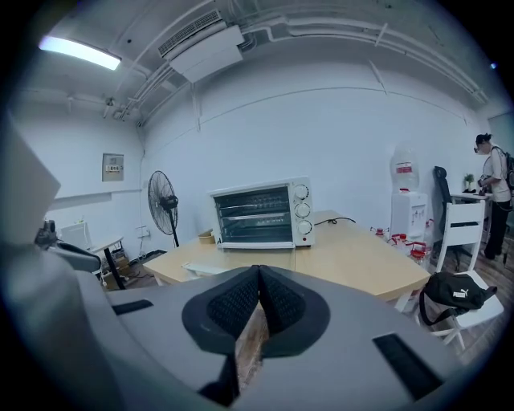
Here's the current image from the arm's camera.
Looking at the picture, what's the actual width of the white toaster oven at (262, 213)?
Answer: 24.9cm
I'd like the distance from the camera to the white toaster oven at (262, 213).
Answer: I'd say 48.7cm.
